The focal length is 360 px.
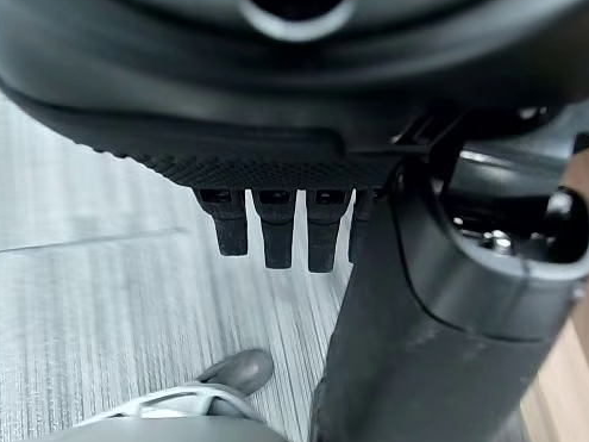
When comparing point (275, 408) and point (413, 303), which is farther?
point (275, 408)

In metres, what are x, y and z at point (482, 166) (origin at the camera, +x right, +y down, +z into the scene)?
(0.029, -0.008, 0.055)

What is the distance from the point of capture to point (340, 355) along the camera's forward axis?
2.92 inches

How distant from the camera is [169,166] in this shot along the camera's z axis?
7.8 cm

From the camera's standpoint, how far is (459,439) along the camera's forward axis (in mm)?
64

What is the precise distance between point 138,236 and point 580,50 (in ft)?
1.882

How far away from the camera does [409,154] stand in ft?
0.202

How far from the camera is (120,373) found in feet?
1.557

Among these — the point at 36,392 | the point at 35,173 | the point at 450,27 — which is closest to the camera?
the point at 450,27

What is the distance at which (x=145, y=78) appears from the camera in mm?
53

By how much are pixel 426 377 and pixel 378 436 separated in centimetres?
2.1

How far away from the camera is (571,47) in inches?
1.73

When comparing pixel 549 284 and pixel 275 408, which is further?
pixel 275 408

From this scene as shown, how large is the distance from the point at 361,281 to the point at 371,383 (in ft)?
0.064

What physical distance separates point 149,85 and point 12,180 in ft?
2.069

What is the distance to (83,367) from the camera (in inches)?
18.52

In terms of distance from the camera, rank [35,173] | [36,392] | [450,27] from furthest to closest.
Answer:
[35,173] > [36,392] > [450,27]

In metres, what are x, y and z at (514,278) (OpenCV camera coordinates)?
(0.031, 0.008, 0.049)

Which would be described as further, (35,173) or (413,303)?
(35,173)

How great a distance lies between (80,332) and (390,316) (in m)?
0.541

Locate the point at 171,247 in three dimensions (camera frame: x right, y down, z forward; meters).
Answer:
(-0.186, 0.040, 0.551)

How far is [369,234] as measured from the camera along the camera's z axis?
0.067 meters

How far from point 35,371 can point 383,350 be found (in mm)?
555
